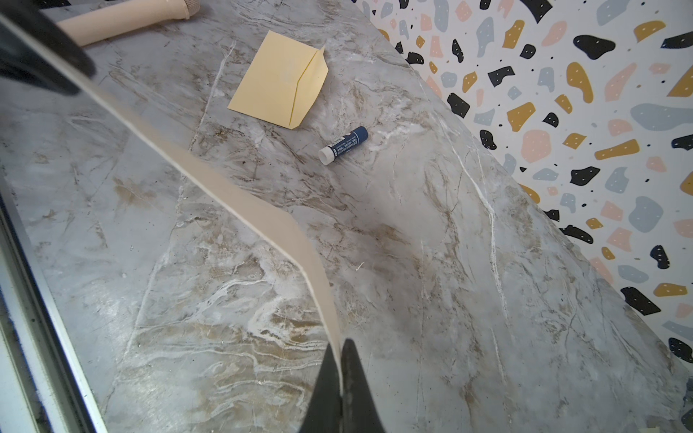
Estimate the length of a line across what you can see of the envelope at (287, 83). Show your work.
Real span ≈ 14.1 cm
Edge pixels: (250, 64), (315, 98)
Span in the image = sqrt((315 - 250)^2 + (98 - 64)^2) = 73 px
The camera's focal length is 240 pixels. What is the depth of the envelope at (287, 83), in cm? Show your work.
Distance = focal length * real span / span in the image = 240 * 14.1 / 73 = 46.4 cm
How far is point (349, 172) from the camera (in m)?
0.42
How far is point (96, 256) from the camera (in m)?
0.29
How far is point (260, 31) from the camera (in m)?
0.50
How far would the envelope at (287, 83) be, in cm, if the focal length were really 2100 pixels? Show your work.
Distance = focal length * real span / span in the image = 2100 * 14.1 / 73 = 405.6 cm
